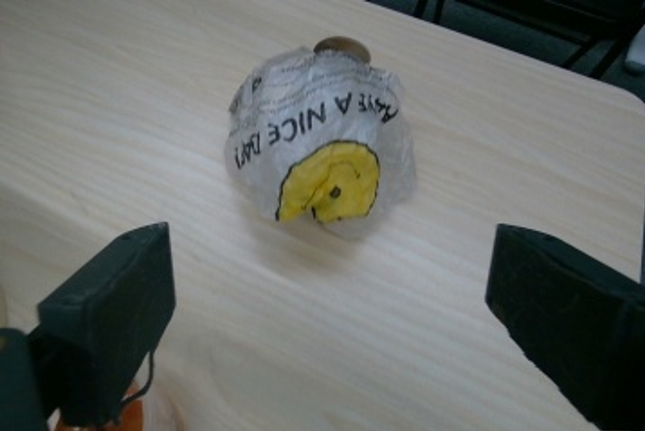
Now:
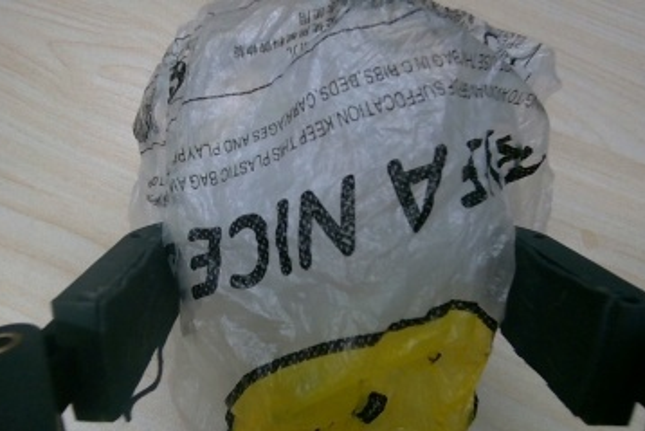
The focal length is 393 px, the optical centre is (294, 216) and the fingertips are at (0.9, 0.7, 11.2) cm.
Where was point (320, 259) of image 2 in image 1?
[314, 126]
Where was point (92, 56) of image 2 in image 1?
[210, 81]
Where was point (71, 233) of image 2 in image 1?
[201, 155]
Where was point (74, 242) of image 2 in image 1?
[202, 159]
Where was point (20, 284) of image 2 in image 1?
[179, 175]
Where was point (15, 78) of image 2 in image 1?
[173, 89]
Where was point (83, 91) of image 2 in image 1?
[206, 96]
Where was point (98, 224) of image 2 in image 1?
[212, 152]
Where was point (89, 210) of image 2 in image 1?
[208, 145]
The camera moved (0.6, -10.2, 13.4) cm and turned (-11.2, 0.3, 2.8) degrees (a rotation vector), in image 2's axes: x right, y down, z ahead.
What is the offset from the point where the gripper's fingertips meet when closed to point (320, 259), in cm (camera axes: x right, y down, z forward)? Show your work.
Match in image 1: (314, 126)
Lens distortion: small
Corrected for the turn = (314, 126) rotated by (11.2, -0.3, -2.8) degrees = (307, 39)
Shift in y = 39 - 259 = -220 px
Pixels from centre = 39 - 216 = -177 px
Depth = (focal length · move down - pixels from centre · move ahead) / shift = (393 · (-10.2) - (-177) · 13.4) / (-220) = (-4008.6 - (-2371.8)) / (-220) = -1636.8 / (-220) = 7.4 cm
Right of the camera = (x - centre x) · depth / focal length = (320 - 294) · 7.4 / 393 = 0.5 cm
Down from the camera = (y - centre y) · depth / focal length = (259 - 216) · 7.4 / 393 = 0.8 cm
From the fingertips = (right, down, depth) - fingertips = (0.5, 0.8, 7.4) - (0.9, 0.7, 11.2) = (-0.4, 0.1, -3.8) cm
Between the fingers? maybe
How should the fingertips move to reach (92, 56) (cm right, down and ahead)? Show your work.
Match in image 1: (210, 81)
Lens distortion: small
Corrected for the turn = (210, 81) rotated by (11.2, -0.3, -2.8) degrees = (191, -8)
Shift in x = 191 - 92 = 99 px
Pixels from centre = 191 - 294 = -103 px
Depth = (focal length · move right - pixels from centre · move ahead) / shift = (393 · 0.6 - (-103) · 13.4) / 99 = (235.8 - (-1380.2)) / 99 = 1616 / 99 = 16.3 cm
Right of the camera = (x - centre x) · depth / focal length = (92 - 294) · 16.3 / 393 = -8.4 cm
Down from the camera = (y - centre y) · depth / focal length = (56 - 216) · 16.3 / 393 = -6.6 cm
From the fingertips = (right, down, depth) - fingertips = (-8.4, -6.6, 16.3) - (0.9, 0.7, 11.2) = (-9.3, -7.3, 5.1) cm
Between the fingers? no
